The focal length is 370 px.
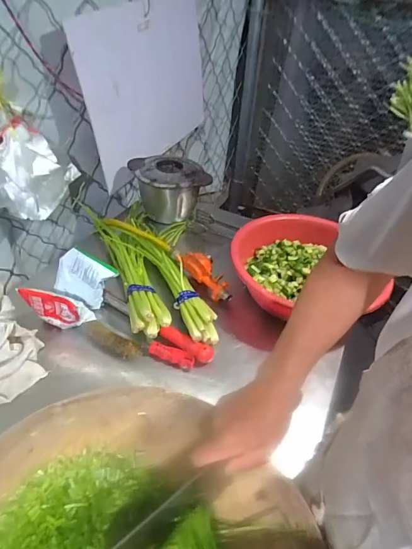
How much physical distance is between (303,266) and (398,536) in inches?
23.93

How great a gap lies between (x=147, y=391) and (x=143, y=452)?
95mm

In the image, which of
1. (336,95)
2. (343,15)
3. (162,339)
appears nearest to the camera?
(162,339)

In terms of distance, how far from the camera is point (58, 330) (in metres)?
0.759

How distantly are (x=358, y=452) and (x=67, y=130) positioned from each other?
3.316ft

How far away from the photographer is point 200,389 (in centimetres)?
67.9

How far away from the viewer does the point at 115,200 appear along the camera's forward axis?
1209 millimetres

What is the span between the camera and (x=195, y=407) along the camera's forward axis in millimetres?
546

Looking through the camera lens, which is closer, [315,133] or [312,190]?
[315,133]

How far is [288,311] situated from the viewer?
69.2 cm

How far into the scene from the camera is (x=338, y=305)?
1.371 feet

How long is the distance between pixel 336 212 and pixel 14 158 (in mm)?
1019

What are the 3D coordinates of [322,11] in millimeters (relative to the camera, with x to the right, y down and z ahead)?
(400, -900, 1263)

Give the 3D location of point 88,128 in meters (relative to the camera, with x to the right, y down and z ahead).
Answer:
(-0.322, -0.400, 1.012)

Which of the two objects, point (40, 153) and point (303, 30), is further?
point (303, 30)

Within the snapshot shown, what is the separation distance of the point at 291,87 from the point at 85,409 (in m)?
1.477

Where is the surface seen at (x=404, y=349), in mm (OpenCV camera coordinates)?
(155, 59, 289)

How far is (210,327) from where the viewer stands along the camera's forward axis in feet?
2.365

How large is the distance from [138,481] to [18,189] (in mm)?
666

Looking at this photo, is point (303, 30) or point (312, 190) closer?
point (303, 30)

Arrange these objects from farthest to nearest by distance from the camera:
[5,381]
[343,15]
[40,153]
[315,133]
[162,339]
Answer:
[315,133], [343,15], [40,153], [162,339], [5,381]

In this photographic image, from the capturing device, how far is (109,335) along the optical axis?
71.8cm

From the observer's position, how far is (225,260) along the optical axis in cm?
101.8
